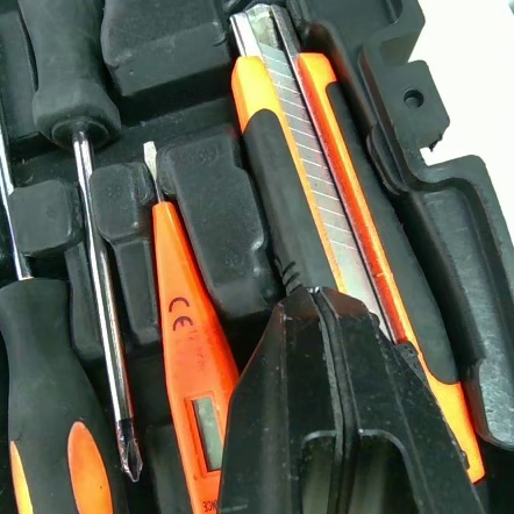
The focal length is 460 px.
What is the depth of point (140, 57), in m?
0.127
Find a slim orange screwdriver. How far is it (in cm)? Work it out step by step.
Pixel: (199, 361)
Endpoints: (163, 342), (224, 335)
Span in pixels = √((224 − 163)² + (342 − 335)²) = 61 px
Real span ≈ 1.5 cm
Distance = focal length × real span ÷ span in pixels = 460 × 1.5 ÷ 61 = 11.3 cm
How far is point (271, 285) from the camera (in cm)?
11.4
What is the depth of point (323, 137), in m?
0.123
